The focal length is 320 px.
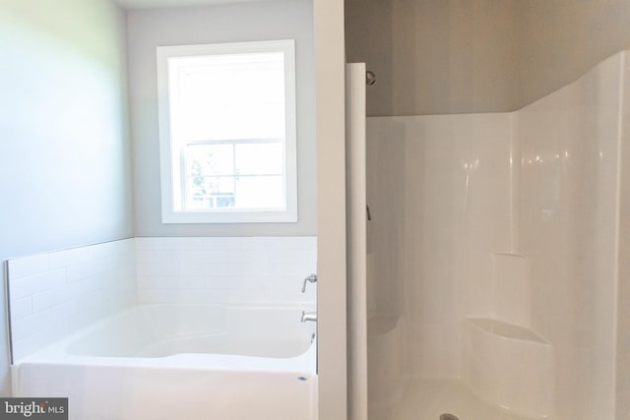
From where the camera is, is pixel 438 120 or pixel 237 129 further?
pixel 237 129

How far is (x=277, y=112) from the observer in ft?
8.31

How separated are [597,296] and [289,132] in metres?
1.94

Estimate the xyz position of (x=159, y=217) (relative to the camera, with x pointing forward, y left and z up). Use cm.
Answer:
(251, 121, -6)

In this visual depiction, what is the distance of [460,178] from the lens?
6.46 ft

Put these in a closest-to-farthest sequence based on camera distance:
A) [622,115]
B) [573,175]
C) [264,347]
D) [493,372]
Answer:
[622,115], [573,175], [493,372], [264,347]

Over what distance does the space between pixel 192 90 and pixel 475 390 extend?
9.36 ft

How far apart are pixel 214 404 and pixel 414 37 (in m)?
2.28

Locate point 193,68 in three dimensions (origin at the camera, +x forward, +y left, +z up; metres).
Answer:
(2.54, 0.96, 1.12)

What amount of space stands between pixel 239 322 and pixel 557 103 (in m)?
2.32

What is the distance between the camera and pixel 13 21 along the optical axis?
1.62 meters

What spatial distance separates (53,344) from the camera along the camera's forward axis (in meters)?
1.78

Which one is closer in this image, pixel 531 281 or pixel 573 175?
pixel 573 175

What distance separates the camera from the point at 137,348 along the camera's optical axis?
225 cm

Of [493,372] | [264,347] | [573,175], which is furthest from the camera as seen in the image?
[264,347]

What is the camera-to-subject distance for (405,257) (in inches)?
78.8

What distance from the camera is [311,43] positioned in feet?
7.61

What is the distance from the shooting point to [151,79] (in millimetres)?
2477

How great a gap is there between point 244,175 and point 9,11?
1.54 meters

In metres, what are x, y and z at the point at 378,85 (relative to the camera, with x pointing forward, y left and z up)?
(2.01, -0.40, 0.78)

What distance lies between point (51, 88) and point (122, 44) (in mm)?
816

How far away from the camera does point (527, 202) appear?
179 cm
